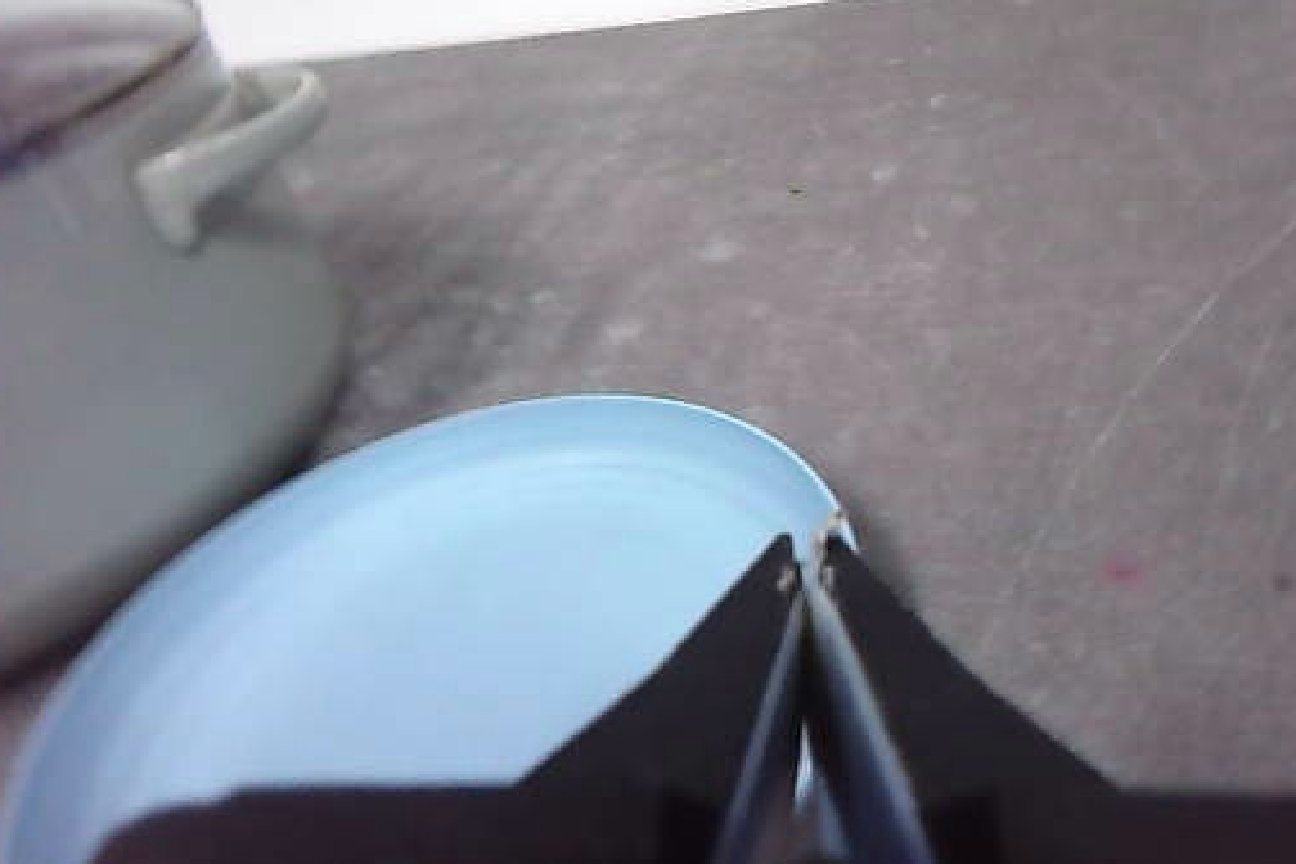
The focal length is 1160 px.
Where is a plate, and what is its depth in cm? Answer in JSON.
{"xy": [423, 613], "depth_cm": 32.0}
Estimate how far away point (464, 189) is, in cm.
59.1
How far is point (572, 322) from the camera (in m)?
0.45
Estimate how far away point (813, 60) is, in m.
0.66
